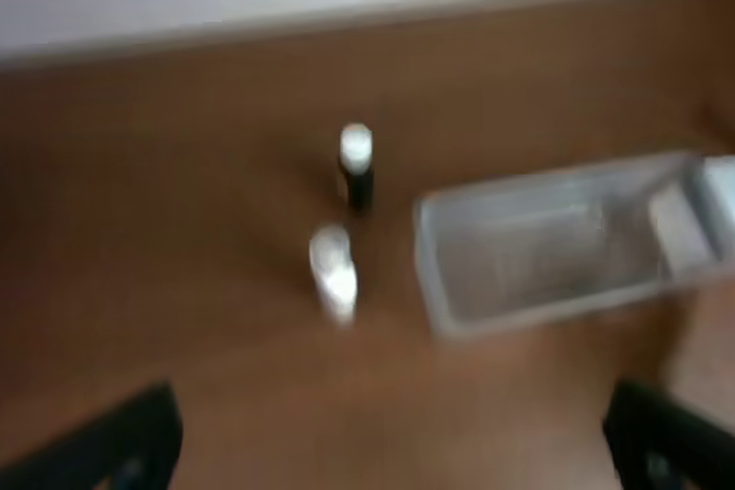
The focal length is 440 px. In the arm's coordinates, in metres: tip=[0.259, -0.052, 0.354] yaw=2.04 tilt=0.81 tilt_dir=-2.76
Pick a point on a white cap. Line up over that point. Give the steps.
White cap: at (355, 134)
Where the gripper would land: (357, 405)
Error right in the image ≈ -0.014 m
Error up in the image ≈ 0.239 m
Image right, in the arm's axes = (cos(yaw), sin(yaw)) = (cos(2.04), sin(2.04)) = (-0.452, 0.892)
Image up, in the arm's axes = (-sin(yaw), cos(yaw)) = (-0.892, -0.452)
Move = error right × image right + error up × image up = -0.014 × (-0.452, 0.892) + 0.239 × (-0.892, -0.452) = (-0.207, -0.121) m
Target = tip + move = (0.259, -0.052) + (-0.207, -0.121) = (0.052, -0.173) m
Length of the move = √((-0.207)² + (-0.121)²) = 0.240 m
Lined up before moving (within 0.02 m)? 0.240 ≥ 0.02, so no
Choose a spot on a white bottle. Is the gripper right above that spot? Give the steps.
White bottle: at (334, 271)
Where the gripper would land: (357, 405)
Error right in the image ≈ -0.027 m
Error up in the image ≈ 0.107 m
Image right, in the arm's axes = (cos(yaw), sin(yaw)) = (cos(2.04), sin(2.04)) = (-0.452, 0.892)
Image up, in the arm's axes = (-sin(yaw), cos(yaw)) = (-0.892, -0.452)
Move = error right × image right + error up × image up = -0.027 × (-0.452, 0.892) + 0.107 × (-0.892, -0.452) = (-0.083, -0.072) m
Target = tip + move = (0.259, -0.052) + (-0.083, -0.072) = (0.176, -0.124) m
Length of the move = √((-0.083)² + (-0.072)²) = 0.110 m
Lined up (within 0.02 m)? 0.110 ≥ 0.02, so no
